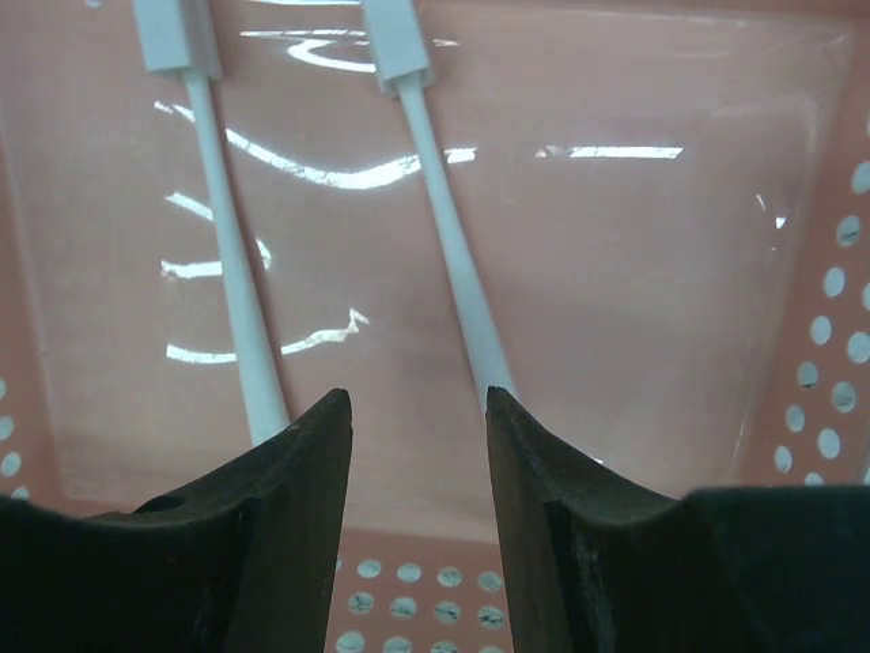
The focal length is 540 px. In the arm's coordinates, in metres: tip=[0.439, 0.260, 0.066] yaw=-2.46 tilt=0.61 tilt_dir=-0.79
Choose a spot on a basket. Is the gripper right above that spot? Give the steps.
Basket: at (828, 339)
Going straight down, the gripper lands at: (431, 354)
Offset right in the picture ≈ 0.123 m
Offset up in the picture ≈ 0.011 m
Picture right, in the arm's axes = (cos(yaw), sin(yaw)) = (cos(-2.46), sin(-2.46)) = (-0.777, -0.630)
Picture up, in the arm's axes = (-sin(yaw), cos(yaw)) = (0.630, -0.777)
Move = offset right × picture right + offset up × picture up = 0.123 × (-0.777, -0.630) + 0.011 × (0.630, -0.777) = (-0.089, -0.086) m
Target = tip + move = (0.439, 0.260) + (-0.089, -0.086) = (0.350, 0.174) m
Length of the move = √((-0.089)² + (-0.086)²) = 0.124 m
Lined up (within 0.02 m)? 0.124 ≥ 0.02, so no
